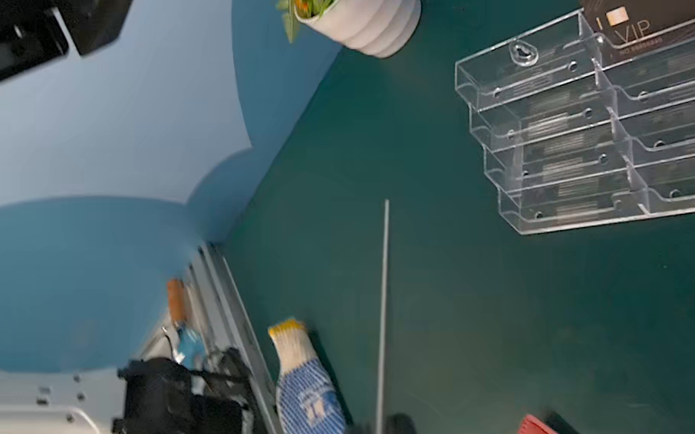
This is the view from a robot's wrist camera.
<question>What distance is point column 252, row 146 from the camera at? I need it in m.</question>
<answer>0.770 m</answer>
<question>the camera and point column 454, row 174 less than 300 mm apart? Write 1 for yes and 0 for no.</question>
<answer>0</answer>
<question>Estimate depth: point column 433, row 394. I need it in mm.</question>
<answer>436 mm</answer>
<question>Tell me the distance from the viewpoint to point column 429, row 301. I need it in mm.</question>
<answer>470 mm</answer>
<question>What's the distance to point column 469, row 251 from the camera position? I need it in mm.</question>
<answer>455 mm</answer>
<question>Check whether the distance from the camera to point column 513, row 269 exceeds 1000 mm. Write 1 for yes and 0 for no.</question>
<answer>0</answer>
